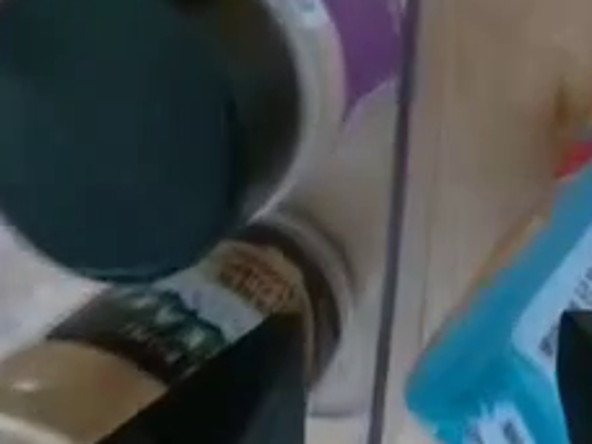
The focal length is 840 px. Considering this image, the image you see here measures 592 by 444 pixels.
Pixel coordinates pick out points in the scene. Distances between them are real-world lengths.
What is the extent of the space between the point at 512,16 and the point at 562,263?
0.290 ft

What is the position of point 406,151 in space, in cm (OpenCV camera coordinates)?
(2.9, -1.8, 21.8)

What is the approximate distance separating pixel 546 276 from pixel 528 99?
0.09 meters

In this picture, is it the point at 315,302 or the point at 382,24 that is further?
the point at 315,302

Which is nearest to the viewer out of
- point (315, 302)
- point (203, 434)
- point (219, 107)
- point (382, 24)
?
point (203, 434)

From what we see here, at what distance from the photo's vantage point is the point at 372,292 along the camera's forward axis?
23.5 centimetres

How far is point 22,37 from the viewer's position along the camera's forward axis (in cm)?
11.2

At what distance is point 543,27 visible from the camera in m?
0.20

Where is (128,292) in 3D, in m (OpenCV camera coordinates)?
(-0.035, 0.015, 0.182)

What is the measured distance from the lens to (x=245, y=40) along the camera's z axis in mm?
113

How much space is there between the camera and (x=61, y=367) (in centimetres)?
14.6

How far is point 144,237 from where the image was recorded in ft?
0.38

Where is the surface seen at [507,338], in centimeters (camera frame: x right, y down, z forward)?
(3.1, 1.7, 12.3)

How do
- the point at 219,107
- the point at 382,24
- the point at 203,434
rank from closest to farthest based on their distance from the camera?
the point at 203,434, the point at 219,107, the point at 382,24

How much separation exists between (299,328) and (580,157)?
85 mm

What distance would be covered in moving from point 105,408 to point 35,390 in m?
0.01

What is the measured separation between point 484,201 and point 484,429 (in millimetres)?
101

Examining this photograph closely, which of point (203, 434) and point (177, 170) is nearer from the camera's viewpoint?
point (203, 434)

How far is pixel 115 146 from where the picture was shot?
0.11 meters

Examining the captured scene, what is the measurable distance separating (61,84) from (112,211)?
0.02 metres

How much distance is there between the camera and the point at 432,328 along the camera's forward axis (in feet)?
0.76

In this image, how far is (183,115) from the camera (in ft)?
0.36

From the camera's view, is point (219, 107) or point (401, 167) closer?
point (219, 107)
